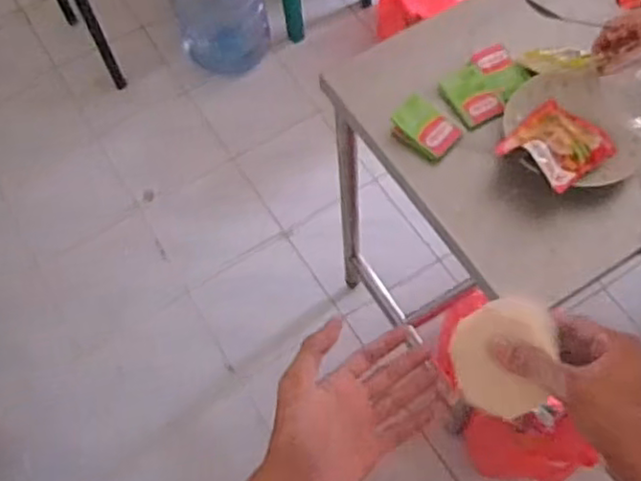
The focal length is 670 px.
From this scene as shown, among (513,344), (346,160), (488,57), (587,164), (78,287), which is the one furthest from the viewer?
(78,287)

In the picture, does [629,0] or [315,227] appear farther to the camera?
[315,227]

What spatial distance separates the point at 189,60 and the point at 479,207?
4.408 feet

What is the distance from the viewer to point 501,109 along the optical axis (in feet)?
3.197

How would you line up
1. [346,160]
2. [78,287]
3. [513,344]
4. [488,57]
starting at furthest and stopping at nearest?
[78,287] > [346,160] > [488,57] > [513,344]

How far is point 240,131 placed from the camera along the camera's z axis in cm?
194.8

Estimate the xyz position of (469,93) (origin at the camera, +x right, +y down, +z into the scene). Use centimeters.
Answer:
(22.0, -21.8, 98.9)

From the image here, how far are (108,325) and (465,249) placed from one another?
3.637 feet

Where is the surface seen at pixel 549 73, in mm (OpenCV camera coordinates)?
(334, -244, 969)

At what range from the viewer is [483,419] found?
1490 mm

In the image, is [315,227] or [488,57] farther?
[315,227]

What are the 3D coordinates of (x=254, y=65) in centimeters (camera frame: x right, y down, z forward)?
(-20.1, -53.5, 206.7)

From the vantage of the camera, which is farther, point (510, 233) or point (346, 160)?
point (346, 160)

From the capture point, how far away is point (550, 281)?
871 millimetres

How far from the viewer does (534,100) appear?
970mm

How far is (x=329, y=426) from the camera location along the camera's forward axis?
0.495m

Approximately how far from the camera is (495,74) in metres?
0.996

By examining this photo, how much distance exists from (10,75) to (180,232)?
0.797 metres

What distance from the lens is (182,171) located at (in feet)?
6.341

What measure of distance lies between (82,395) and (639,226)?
1.270 meters

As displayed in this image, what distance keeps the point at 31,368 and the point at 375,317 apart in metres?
0.849

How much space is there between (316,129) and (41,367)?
37.61 inches

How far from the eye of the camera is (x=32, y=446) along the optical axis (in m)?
1.527
